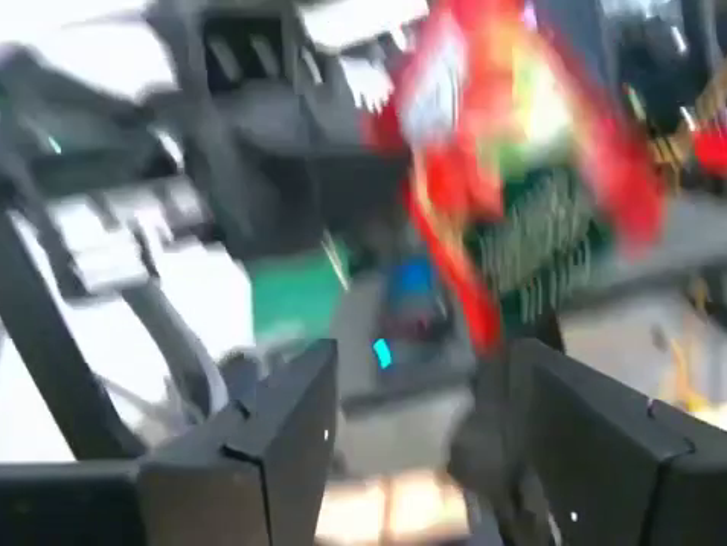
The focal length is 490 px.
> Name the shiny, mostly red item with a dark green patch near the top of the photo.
A plastic snack-style packet
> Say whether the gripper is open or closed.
The gripper is open, with a gap between its two dark fingers.
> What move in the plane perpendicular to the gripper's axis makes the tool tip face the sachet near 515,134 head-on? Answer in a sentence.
The move is 1.7cm right and 4.6cm up.
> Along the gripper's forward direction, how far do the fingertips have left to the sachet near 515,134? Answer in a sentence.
It's 1.5cm.
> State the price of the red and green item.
I can't tell its price from the photo.
